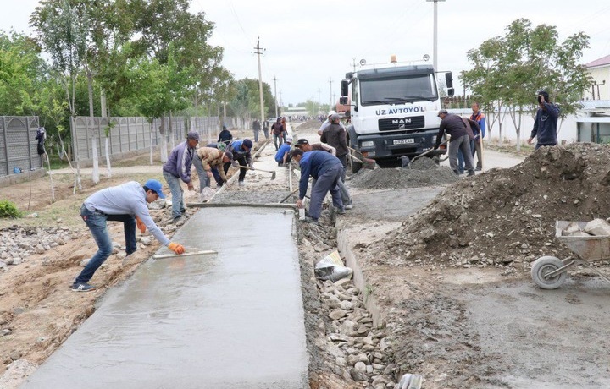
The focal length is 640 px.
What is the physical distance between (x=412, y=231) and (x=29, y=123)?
59.5 ft

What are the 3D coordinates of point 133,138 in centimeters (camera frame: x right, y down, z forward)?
(-896, -294, 3328)

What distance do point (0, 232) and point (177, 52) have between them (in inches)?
709

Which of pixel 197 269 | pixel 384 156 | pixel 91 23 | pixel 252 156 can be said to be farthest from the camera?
pixel 252 156

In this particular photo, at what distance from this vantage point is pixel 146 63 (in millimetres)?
20250

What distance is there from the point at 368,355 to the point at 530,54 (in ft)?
72.9

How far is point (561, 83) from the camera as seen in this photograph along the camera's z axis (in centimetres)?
2395

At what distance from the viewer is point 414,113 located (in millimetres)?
15320

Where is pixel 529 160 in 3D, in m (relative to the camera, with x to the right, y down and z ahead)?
(2.83, -0.43, 8.02)

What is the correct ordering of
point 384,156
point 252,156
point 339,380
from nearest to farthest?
point 339,380 < point 384,156 < point 252,156

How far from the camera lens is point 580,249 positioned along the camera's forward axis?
5629 mm

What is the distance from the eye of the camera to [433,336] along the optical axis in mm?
5055

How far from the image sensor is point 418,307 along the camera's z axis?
586 cm

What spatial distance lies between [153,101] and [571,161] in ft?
62.8

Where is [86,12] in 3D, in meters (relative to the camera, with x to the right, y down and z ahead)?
(-6.53, -5.46, 19.06)

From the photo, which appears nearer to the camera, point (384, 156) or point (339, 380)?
point (339, 380)

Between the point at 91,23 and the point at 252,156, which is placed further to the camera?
the point at 252,156

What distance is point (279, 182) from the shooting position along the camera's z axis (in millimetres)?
16969

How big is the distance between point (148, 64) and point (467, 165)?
437 inches

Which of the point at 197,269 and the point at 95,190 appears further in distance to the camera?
the point at 95,190

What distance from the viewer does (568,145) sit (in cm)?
806

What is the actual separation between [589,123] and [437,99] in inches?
559

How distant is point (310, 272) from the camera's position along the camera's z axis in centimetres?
747
